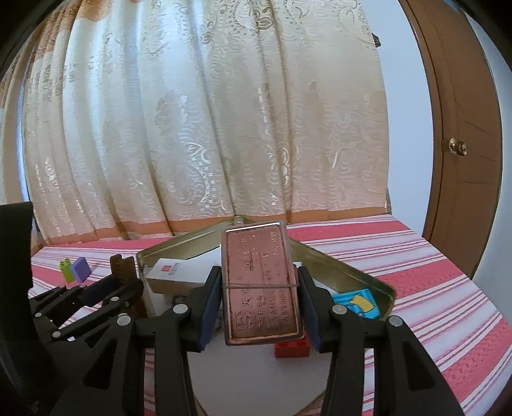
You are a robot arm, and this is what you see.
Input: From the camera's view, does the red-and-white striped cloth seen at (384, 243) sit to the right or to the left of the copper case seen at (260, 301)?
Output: right
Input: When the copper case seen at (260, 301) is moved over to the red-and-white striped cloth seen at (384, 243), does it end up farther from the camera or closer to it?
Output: farther
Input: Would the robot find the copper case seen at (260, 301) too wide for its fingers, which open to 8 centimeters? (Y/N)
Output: N
